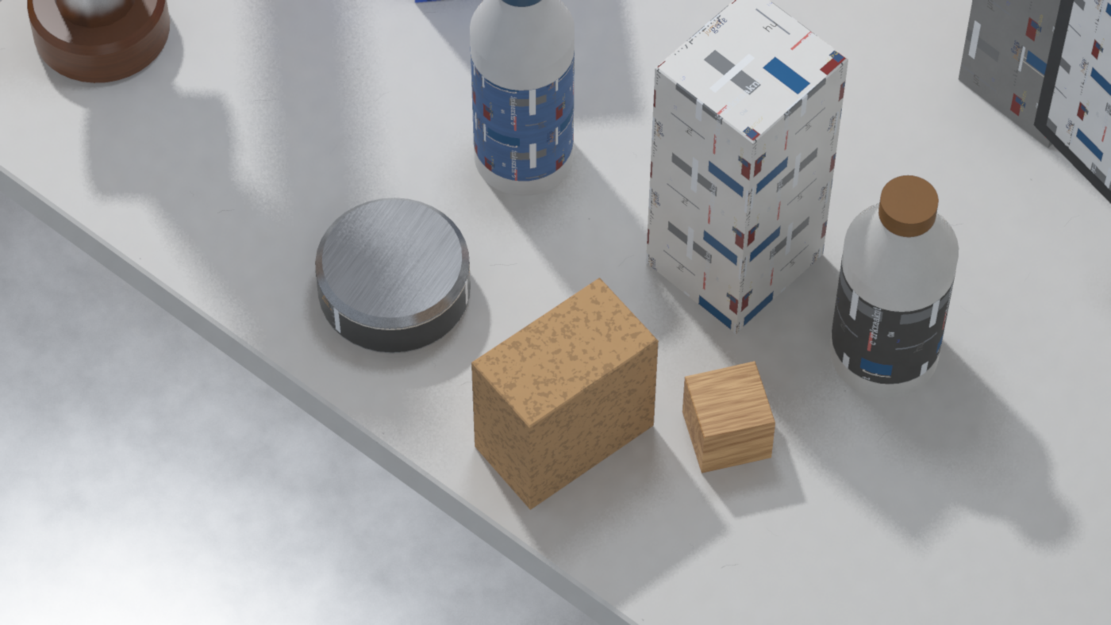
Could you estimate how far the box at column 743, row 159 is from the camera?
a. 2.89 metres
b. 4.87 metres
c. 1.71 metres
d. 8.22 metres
c
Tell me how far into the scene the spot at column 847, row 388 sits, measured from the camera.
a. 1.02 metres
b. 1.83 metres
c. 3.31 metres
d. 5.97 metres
b
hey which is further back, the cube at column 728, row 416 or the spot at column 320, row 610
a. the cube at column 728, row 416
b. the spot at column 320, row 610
b
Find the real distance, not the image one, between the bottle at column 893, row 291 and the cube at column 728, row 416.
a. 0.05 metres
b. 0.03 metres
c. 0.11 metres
c
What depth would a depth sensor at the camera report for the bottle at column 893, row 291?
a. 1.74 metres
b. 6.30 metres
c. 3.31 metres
a
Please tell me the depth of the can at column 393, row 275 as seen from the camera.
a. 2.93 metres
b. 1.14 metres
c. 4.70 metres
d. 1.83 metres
d
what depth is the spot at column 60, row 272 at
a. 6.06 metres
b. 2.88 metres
b
